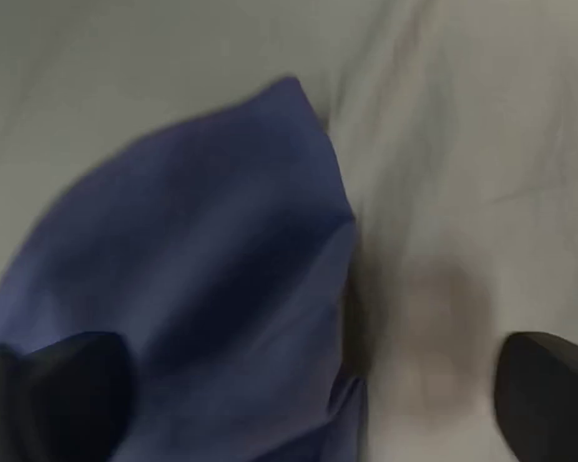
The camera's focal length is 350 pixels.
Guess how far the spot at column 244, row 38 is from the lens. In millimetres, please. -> 142
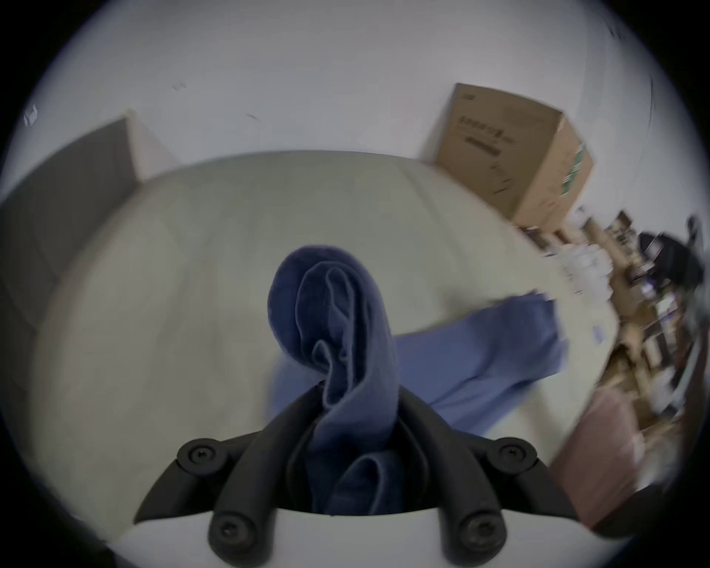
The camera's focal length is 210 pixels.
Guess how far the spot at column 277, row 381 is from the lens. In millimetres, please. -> 198
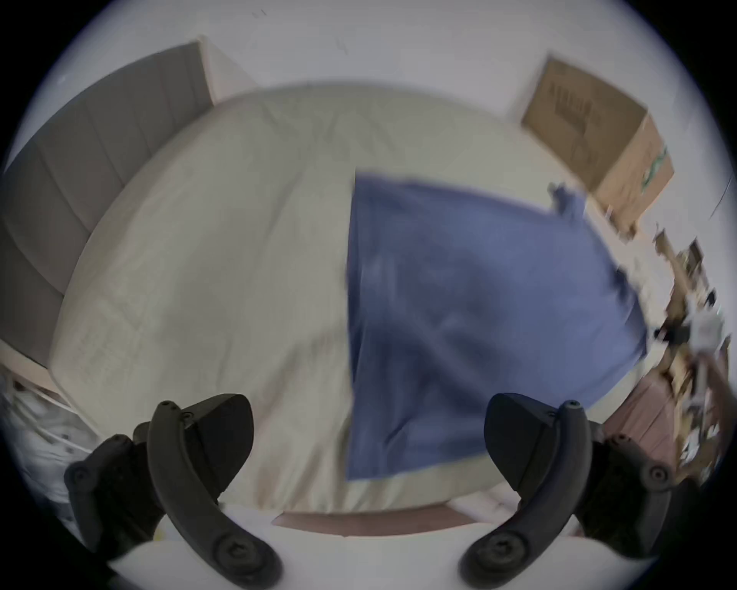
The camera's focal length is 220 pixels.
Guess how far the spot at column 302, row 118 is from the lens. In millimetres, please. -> 367
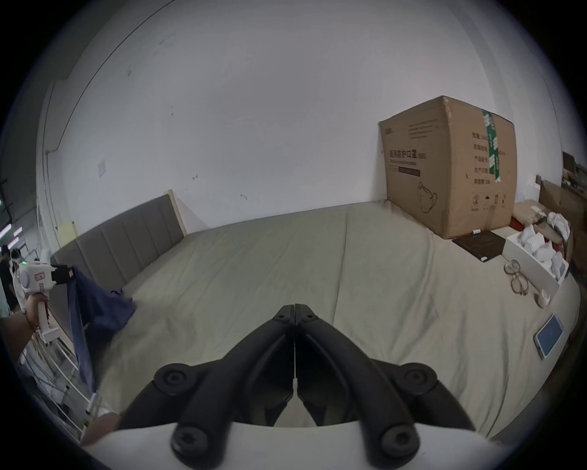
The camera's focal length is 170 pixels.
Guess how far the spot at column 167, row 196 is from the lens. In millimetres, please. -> 1056
